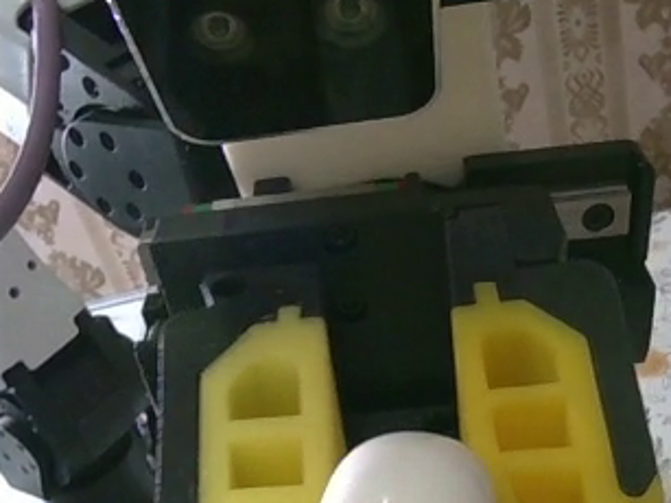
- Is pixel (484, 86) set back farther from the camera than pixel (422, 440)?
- Yes
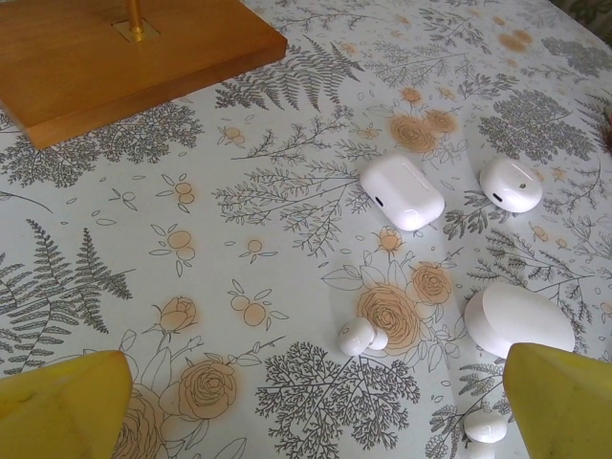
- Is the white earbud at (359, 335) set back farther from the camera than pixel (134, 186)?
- No
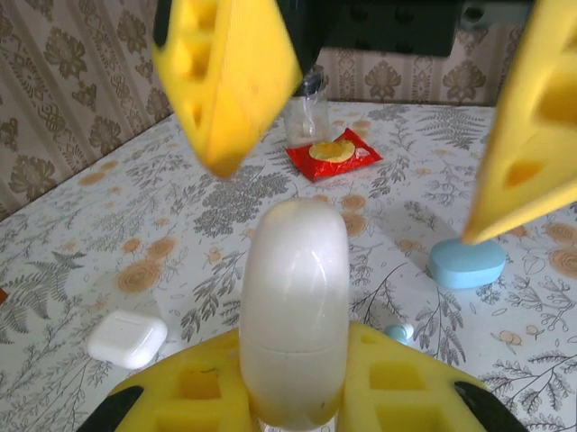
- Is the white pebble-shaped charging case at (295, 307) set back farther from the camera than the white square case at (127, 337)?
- No
